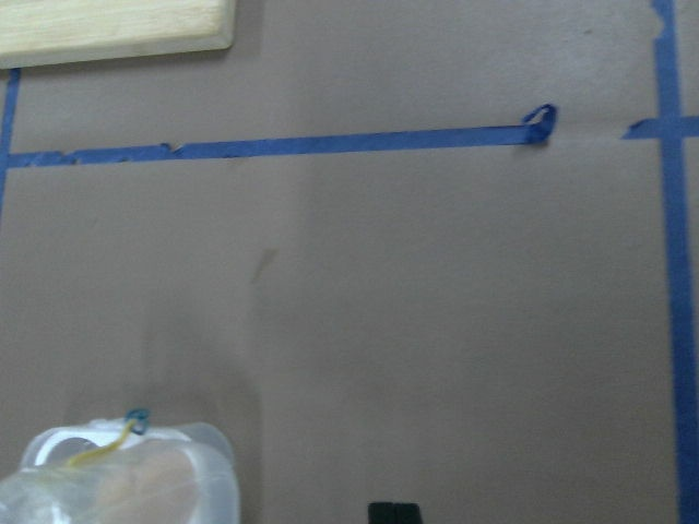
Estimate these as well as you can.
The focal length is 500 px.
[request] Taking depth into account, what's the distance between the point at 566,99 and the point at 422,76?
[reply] It's about 74 mm.
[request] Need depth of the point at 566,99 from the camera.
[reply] Somewhere near 250 mm.
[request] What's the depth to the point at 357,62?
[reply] The point at 357,62 sits about 282 mm away.
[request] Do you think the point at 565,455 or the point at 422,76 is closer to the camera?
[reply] It looks like the point at 565,455 is nearer.
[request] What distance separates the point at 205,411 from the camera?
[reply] It's 274 mm away.
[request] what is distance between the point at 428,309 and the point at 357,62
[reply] Estimated: 142 mm.
